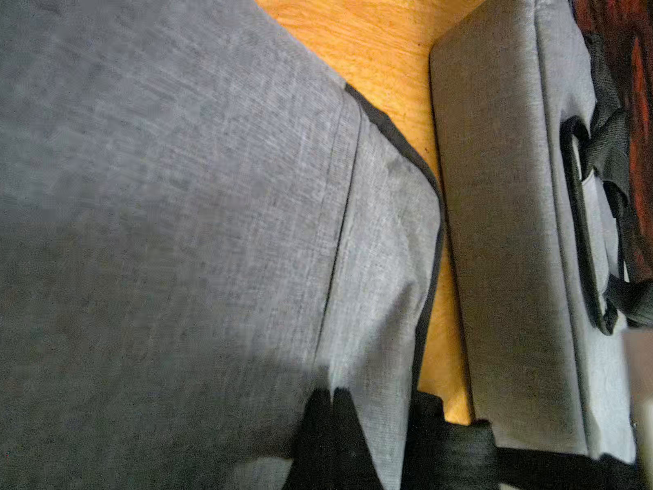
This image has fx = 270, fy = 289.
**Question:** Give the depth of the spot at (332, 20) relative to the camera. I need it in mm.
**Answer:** 141 mm

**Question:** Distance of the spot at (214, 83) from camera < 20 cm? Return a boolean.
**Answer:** true

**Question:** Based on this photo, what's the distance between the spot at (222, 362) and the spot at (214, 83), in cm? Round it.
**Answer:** 8 cm

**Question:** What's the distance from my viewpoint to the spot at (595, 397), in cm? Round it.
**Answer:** 16 cm

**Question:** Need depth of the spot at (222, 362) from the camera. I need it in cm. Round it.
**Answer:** 8 cm

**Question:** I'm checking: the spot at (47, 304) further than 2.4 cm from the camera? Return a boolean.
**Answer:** true

